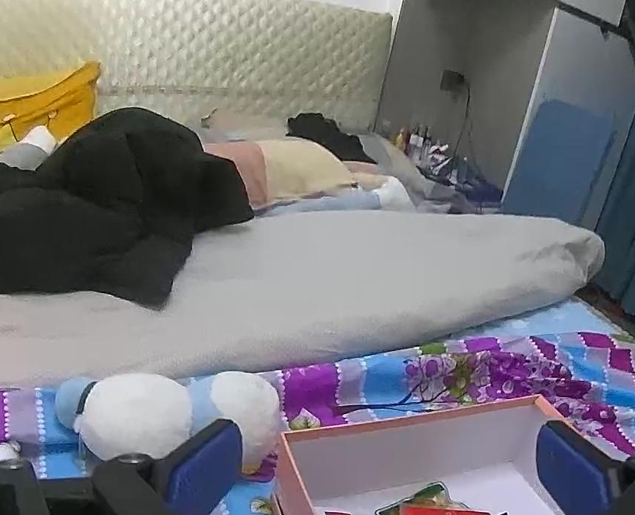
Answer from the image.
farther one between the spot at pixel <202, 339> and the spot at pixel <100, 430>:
spot at pixel <202, 339>
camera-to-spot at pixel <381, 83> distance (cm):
220
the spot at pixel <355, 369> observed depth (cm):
75
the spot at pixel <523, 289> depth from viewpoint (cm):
107
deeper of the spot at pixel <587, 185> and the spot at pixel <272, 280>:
spot at pixel <587, 185>
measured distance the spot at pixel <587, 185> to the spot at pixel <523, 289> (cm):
96
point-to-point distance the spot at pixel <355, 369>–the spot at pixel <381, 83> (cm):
171
